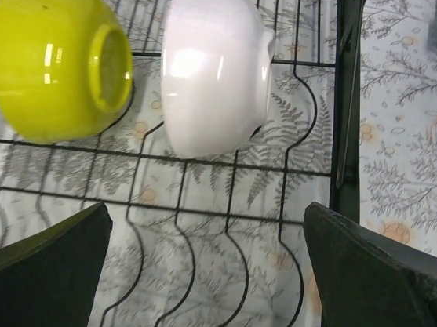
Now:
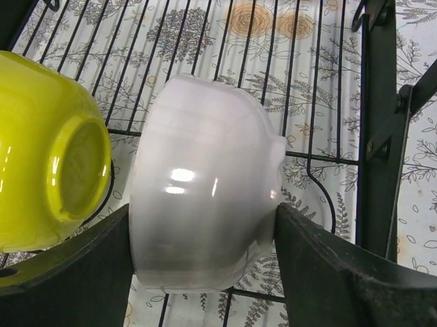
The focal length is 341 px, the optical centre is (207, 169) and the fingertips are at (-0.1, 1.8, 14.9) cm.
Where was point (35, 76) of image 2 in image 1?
out of view
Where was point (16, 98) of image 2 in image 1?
[59, 8]
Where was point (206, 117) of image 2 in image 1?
[211, 10]
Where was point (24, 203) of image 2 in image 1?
[73, 92]
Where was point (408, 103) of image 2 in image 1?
out of view
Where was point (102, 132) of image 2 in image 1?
[124, 42]
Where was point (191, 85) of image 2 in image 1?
out of view
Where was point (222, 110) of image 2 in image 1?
[223, 5]
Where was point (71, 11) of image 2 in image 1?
out of view
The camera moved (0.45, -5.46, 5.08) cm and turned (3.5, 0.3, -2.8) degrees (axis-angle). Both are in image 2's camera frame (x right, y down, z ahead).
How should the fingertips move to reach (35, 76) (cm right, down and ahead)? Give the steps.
In image 1: out of view, so can't triangulate
Estimated depth ≈ 16.4 cm
Right of the camera = (x - centre x) × depth / focal length = (35 - 207) × 16.4 / 341 = -8.3 cm
Down from the camera = (y - centre y) × depth / focal length = (76 - 169) × 16.4 / 341 = -4.5 cm
From the fingertips = (right, down, depth) - fingertips = (-8.3, -4.5, 16.4) - (-0.1, 1.8, 14.9) = (-8.2, -6.3, 1.5) cm
Between the fingers? no
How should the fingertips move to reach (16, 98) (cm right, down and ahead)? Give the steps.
In image 1: (59, 8)
Lens distortion: small
Corrected for the turn = (59, 8) rotated by (-3.5, -0.3, 2.8) degrees = (68, 26)
Shift in y = 26 - 98 = -72 px
Pixels from centre = 26 - 169 = -143 px
Depth = (focal length × move down - pixels from centre × move ahead) / shift = (341 × (-5.46) - (-143) × 5.08) / (-72) = (-1861.86 - (-726.44)) / (-72) = -1135.42 / (-72) = 15.8 cm
Right of the camera = (x - centre x) × depth / focal length = (16 - 207) × 15.8 / 341 = -8.8 cm
Down from the camera = (y - centre y) × depth / focal length = (98 - 169) × 15.8 / 341 = -3.3 cm
From the fingertips = (right, down, depth) - fingertips = (-8.8, -3.3, 15.8) - (-0.1, 1.8, 14.9) = (-8.7, -5.1, 0.9) cm
Between the fingers? no
